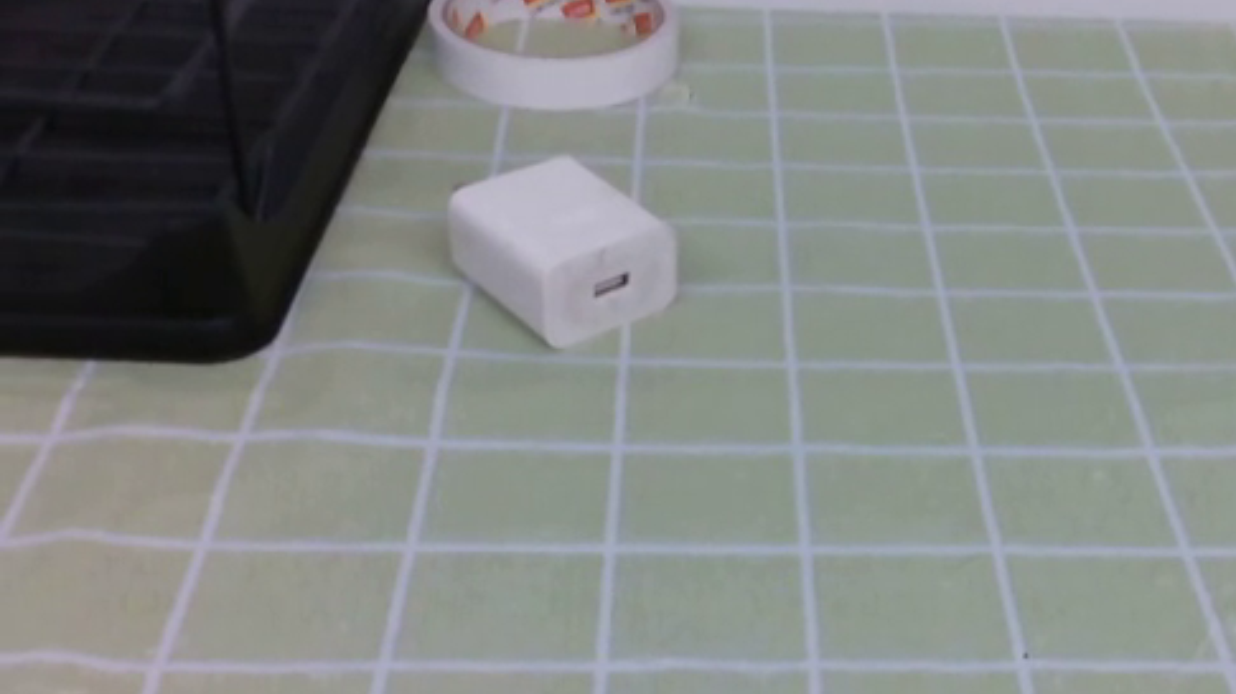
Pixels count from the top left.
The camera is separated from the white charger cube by 17 inches.
